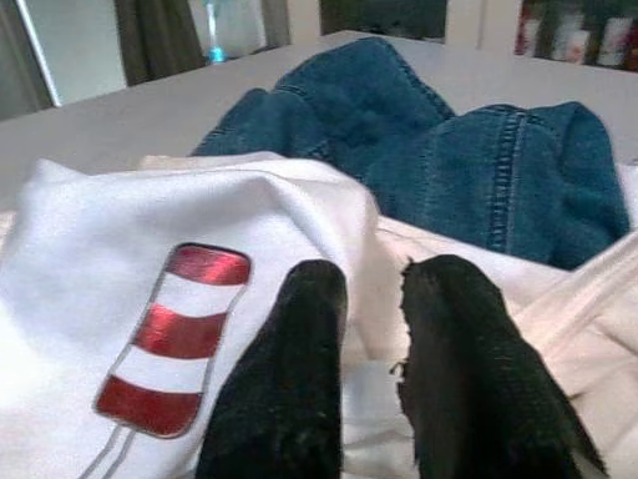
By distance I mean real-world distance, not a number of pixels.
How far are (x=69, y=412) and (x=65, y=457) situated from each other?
13mm

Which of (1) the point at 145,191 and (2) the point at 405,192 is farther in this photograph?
(2) the point at 405,192

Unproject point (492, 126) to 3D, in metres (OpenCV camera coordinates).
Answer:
(0.089, -0.058, 0.253)

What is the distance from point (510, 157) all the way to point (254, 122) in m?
0.162

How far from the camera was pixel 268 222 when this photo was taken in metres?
0.155

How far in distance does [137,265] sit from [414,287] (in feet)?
0.324

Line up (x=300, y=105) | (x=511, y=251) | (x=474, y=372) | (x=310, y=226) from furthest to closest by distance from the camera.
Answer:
(x=300, y=105)
(x=511, y=251)
(x=310, y=226)
(x=474, y=372)

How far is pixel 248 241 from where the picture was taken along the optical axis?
0.155 m

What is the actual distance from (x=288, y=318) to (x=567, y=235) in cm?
19.8

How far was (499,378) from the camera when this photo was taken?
2.52 inches

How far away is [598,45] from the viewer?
0.931 metres

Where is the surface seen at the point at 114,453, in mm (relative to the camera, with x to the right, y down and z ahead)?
(-55, 57, 138)

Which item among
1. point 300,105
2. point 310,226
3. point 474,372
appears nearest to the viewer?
point 474,372

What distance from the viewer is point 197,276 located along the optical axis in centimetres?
15.6

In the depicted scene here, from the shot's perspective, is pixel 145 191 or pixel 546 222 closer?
pixel 145 191

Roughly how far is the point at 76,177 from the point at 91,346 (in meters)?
0.058

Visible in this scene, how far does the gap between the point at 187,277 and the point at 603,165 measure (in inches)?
8.83

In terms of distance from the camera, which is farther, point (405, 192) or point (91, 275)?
point (405, 192)

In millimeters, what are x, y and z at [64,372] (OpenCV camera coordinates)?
(-76, 40, 154)

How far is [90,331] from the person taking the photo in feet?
0.519

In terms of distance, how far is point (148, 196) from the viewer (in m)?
0.155

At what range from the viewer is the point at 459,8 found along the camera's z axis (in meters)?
0.899

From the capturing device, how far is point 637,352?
0.178 m
